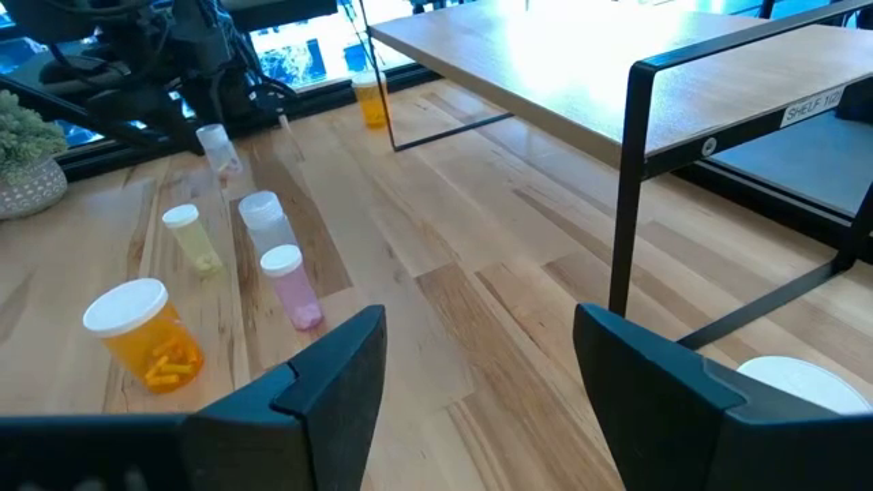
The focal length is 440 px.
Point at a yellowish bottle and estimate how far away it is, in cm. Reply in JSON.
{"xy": [183, 224], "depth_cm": 36.1}
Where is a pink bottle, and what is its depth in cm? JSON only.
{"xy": [283, 258], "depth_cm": 29.4}
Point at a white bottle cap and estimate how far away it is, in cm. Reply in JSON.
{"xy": [131, 302], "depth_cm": 26.9}
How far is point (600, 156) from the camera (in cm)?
18.6
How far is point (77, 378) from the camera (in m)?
0.313
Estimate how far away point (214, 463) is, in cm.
4.0
